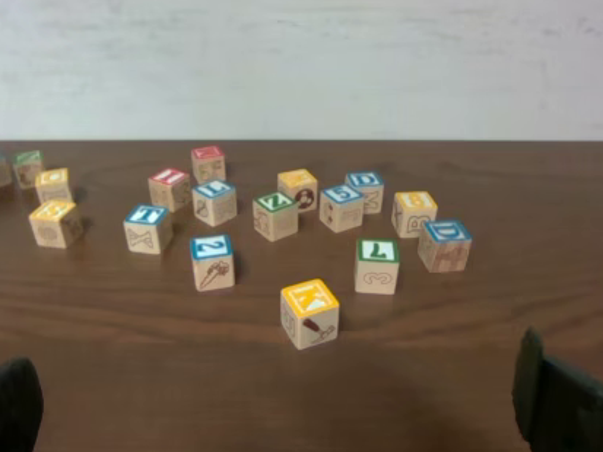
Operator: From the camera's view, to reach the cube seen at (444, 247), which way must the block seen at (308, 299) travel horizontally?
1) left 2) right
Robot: 2
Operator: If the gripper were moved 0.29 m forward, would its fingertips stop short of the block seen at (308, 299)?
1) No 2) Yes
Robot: 1
